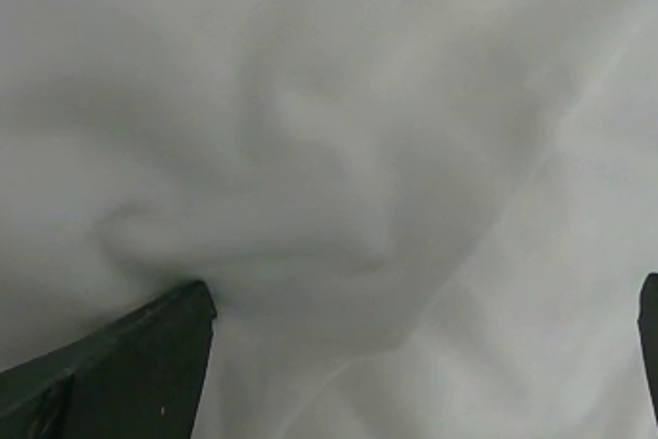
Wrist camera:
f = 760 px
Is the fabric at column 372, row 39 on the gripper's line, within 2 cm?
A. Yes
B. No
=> B.
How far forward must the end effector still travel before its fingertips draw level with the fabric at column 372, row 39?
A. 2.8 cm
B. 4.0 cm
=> B.
